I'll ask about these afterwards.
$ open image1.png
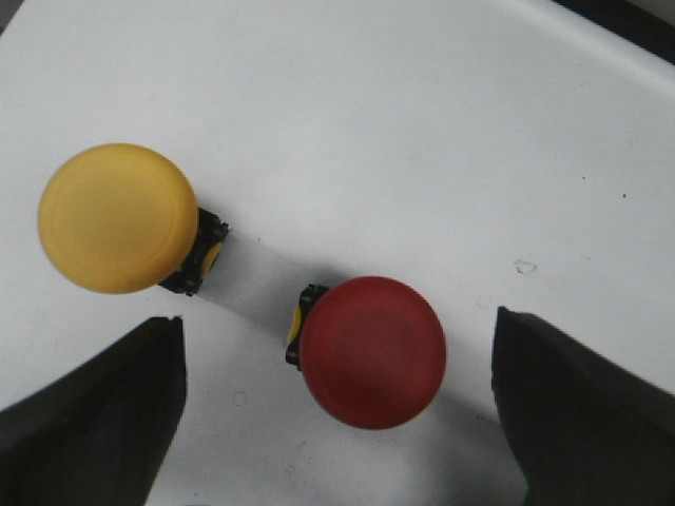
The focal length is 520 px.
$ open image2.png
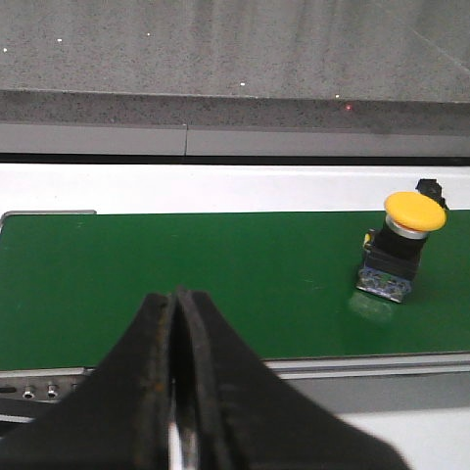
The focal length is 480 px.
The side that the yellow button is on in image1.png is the left.
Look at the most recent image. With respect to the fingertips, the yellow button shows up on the right side of the frame.
